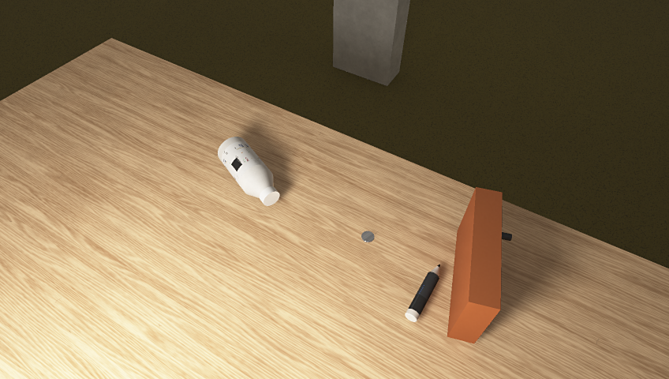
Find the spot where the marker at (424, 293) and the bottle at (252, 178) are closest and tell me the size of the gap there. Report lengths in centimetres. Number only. 26.0
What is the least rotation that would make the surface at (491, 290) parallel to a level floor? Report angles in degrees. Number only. 0
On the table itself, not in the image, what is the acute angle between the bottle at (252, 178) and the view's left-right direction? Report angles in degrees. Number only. 54
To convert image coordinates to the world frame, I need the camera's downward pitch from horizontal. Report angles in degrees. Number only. 51
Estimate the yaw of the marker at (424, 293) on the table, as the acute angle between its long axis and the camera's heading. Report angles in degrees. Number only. 32
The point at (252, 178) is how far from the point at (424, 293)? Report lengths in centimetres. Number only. 31.4
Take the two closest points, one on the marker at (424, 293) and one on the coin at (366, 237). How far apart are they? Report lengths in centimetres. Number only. 9.7
